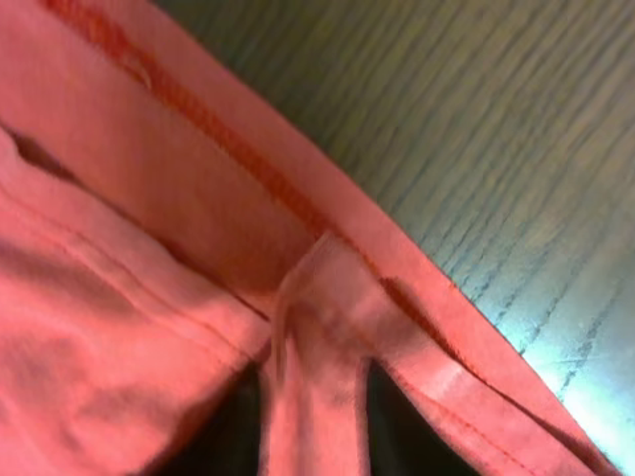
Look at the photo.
Quick one: depth of the surface at column 554, row 29 (centimetres)? Number only. 10.4
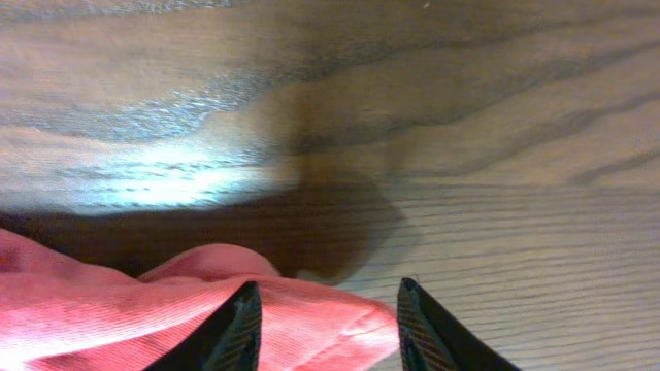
Quick one: depth of the surface at column 586, row 112 (centimetres)? Number only. 12.3
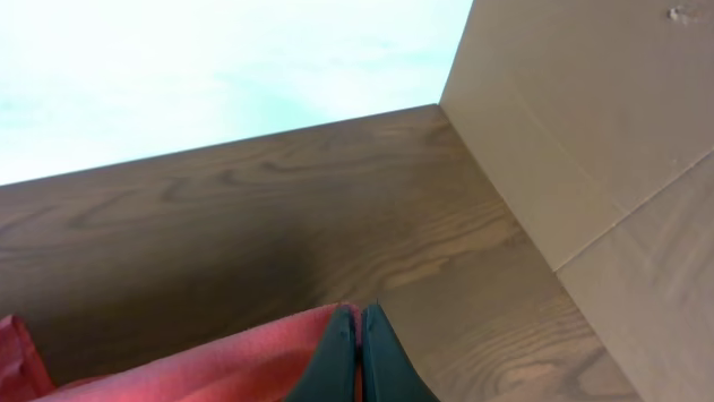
Quick one: depth of the surface at column 366, row 272 (centimetres)? Number only. 55.7
